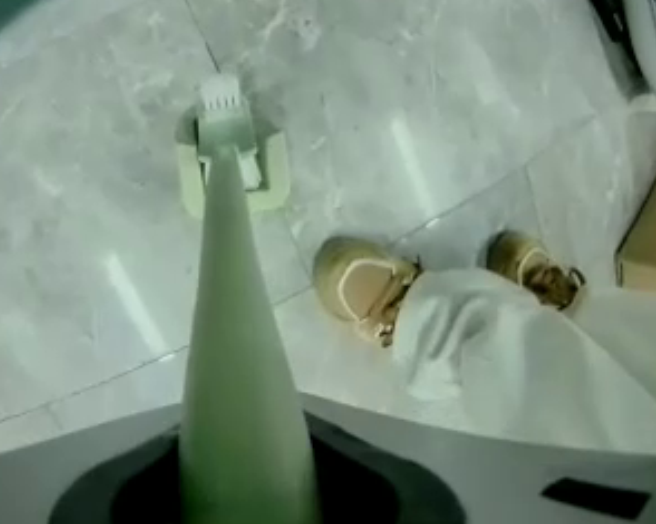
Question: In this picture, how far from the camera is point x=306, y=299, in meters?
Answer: 0.431 m.

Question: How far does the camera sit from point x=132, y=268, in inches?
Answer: 13.3 in.

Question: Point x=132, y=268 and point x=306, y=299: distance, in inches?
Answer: 8.5 in.

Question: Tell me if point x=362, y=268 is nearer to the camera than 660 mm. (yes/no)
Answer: Yes.

